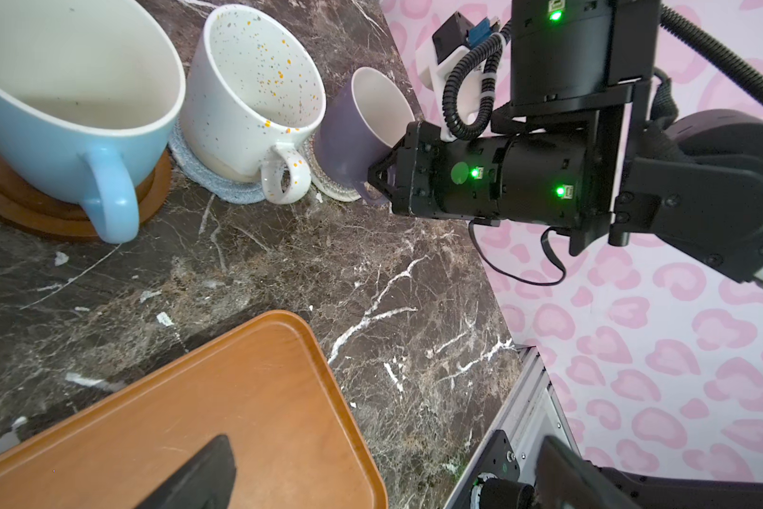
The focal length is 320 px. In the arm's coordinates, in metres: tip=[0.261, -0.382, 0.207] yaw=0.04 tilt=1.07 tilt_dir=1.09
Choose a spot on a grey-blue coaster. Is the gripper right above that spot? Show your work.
Grey-blue coaster: at (240, 193)
Spot straight below the gripper: (195, 434)
Error right in the picture ≈ -0.002 m
Error up in the picture ≈ 0.185 m
Picture right, in the arm's axes = (cos(yaw), sin(yaw)) = (cos(0.04), sin(0.04)) = (0.999, 0.040)
Picture up, in the arm's axes = (-sin(yaw), cos(yaw)) = (-0.040, 0.999)
Move = error right * picture right + error up * picture up = -0.002 * (0.999, 0.040) + 0.185 * (-0.040, 0.999) = (-0.009, 0.185) m
New position = tip + move = (0.261, -0.382) + (-0.009, 0.185) = (0.252, -0.197) m
Length of the move = sqrt((-0.009)^2 + 0.185^2) = 0.185 m
Lined up (within 0.02 m)? 0.185 >= 0.02, so no
